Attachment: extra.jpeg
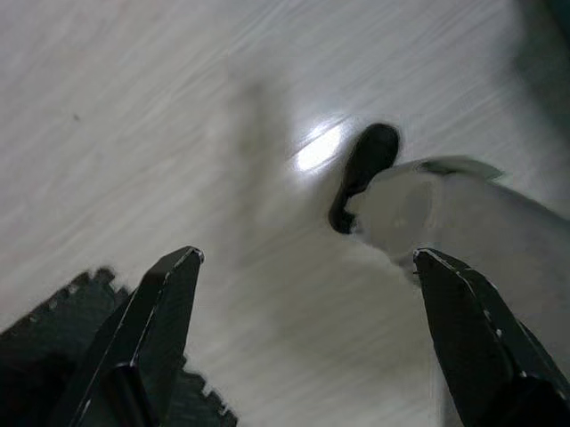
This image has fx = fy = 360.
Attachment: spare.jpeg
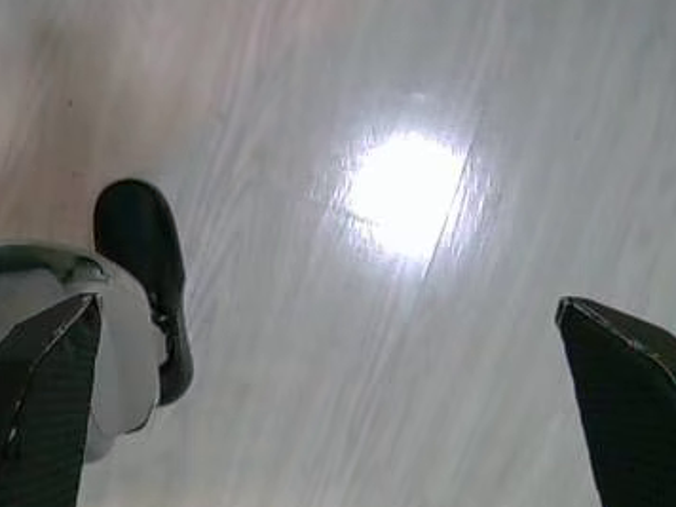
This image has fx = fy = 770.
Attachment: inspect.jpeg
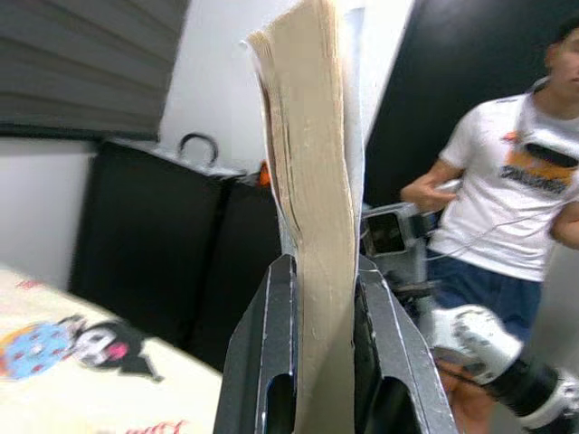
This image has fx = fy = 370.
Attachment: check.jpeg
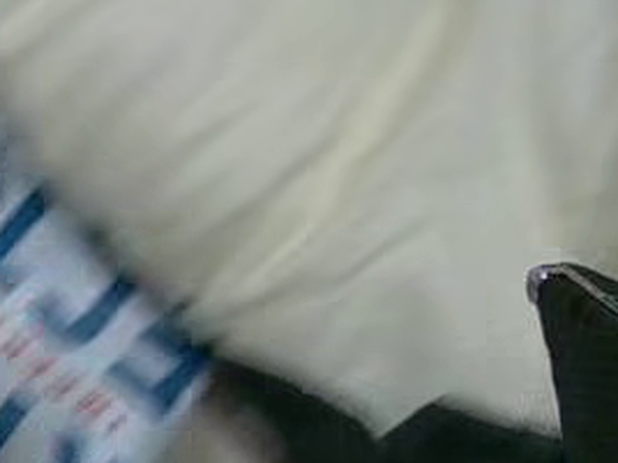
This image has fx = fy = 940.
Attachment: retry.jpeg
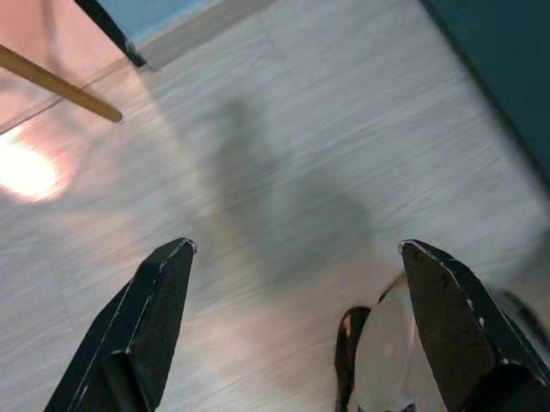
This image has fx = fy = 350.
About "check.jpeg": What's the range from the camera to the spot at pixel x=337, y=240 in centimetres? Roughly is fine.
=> 27cm.
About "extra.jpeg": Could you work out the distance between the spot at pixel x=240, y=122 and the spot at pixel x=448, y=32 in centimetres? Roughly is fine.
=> 37cm.
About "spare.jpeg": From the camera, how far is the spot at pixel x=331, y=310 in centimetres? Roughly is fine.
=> 66cm.
